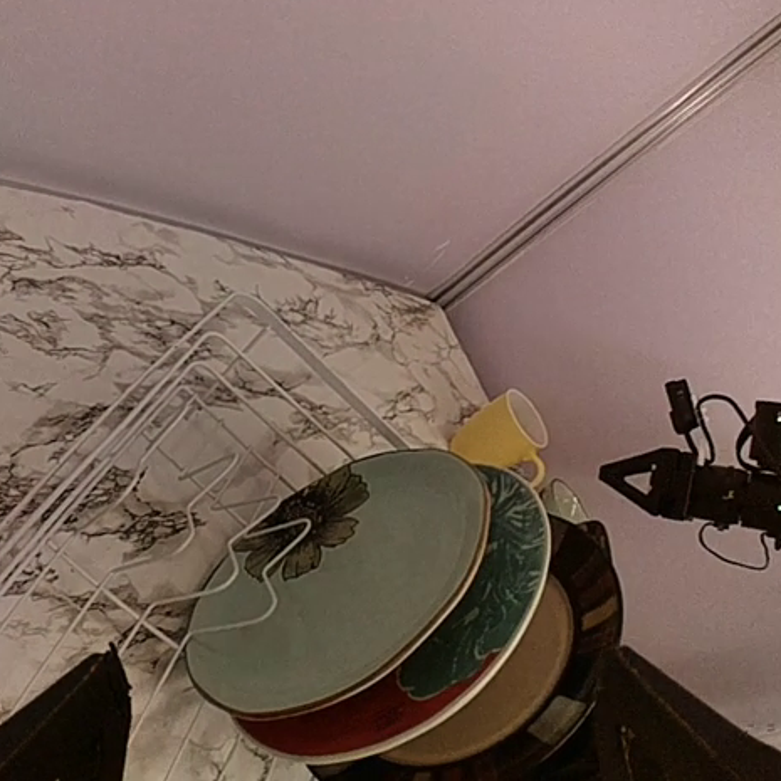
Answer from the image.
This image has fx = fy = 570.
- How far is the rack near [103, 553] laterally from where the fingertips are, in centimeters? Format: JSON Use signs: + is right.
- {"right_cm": -16.1}
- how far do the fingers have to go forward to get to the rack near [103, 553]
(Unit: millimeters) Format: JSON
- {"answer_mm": 193}
